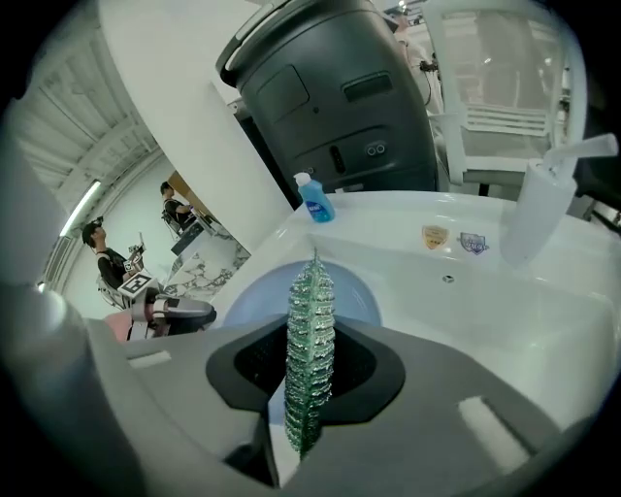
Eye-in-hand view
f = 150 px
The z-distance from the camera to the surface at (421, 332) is 7 inches.
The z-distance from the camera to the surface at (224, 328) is 3 inches.
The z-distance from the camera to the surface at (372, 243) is 9 inches.
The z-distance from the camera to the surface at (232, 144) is 16 inches.
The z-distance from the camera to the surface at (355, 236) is 10 inches.
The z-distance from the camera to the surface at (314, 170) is 18 inches.
